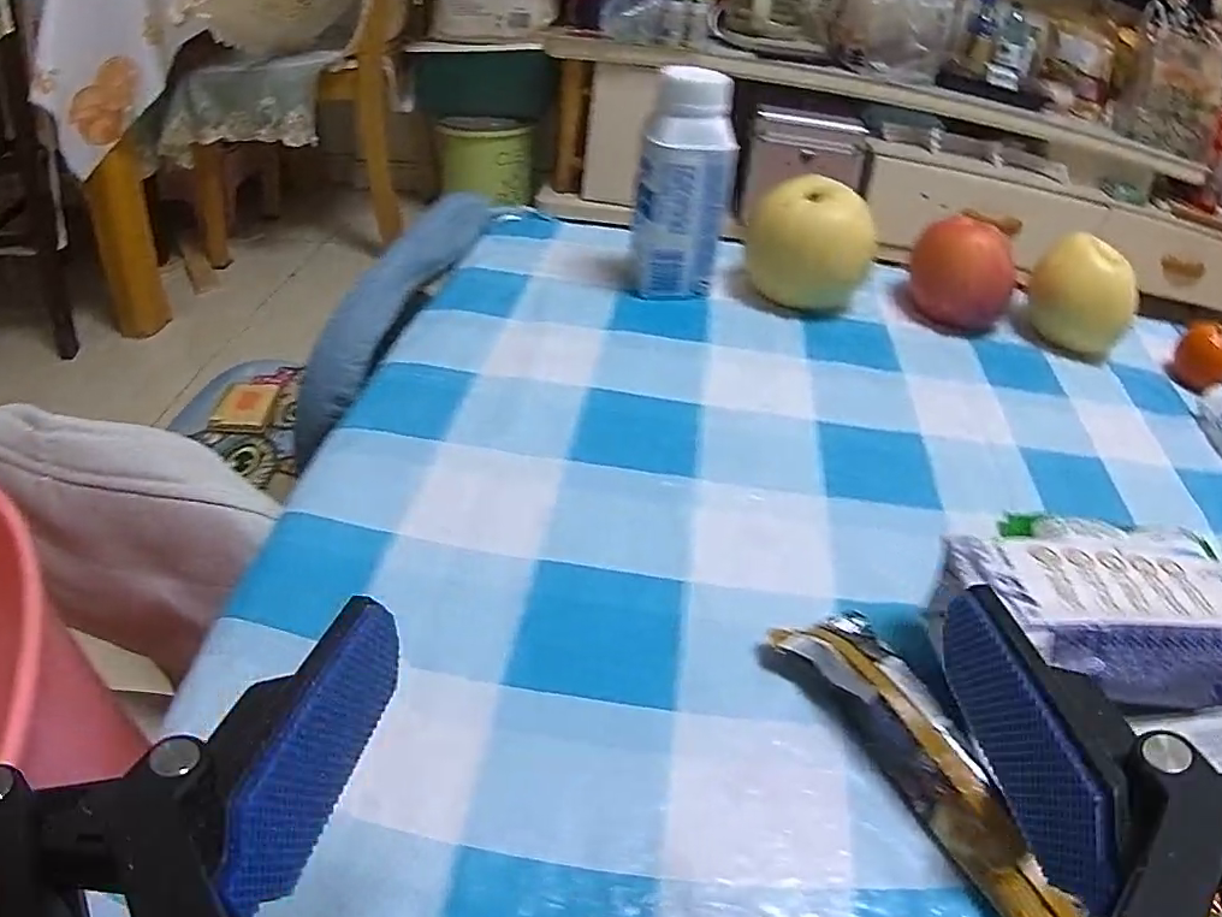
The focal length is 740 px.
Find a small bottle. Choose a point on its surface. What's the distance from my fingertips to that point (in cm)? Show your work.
Where the fingertips would meet: pixel (666, 592), depth: about 13.1 cm
Small bottle: pixel (689, 148), depth: about 38.5 cm
Ahead = object depth - fingertip depth = 38.5 - 13.1 = 25.4 cm
Right of the fingertips: about 1.2 cm
Down from the fingertips: about -17.1 cm
Total distance = sqrt(ahead^2 + right^2 + down^2) = sqrt(25.4^2 + 1.2^2 + (-17.1)^2) = 30.6 cm
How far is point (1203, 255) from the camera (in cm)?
138.7
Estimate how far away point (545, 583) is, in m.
0.255
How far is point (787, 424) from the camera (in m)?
0.351
